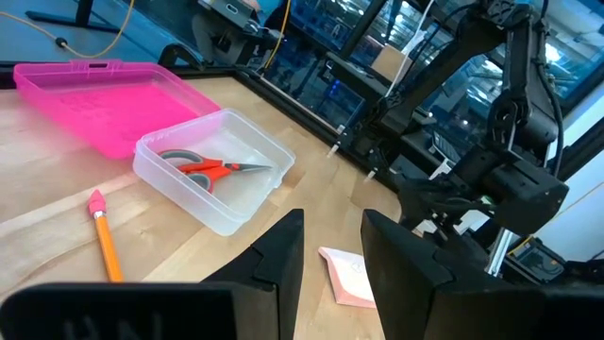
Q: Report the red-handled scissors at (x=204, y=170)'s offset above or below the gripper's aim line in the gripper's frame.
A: 68 mm down
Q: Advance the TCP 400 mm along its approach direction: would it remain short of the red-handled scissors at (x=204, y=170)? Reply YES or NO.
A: NO
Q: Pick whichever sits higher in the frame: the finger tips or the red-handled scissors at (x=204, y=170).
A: the red-handled scissors at (x=204, y=170)
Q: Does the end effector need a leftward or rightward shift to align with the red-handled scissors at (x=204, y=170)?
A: left
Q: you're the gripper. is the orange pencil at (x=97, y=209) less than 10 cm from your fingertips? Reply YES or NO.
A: NO
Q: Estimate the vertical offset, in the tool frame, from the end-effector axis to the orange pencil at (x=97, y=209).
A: 63 mm down
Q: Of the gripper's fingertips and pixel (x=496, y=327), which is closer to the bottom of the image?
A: pixel (x=496, y=327)
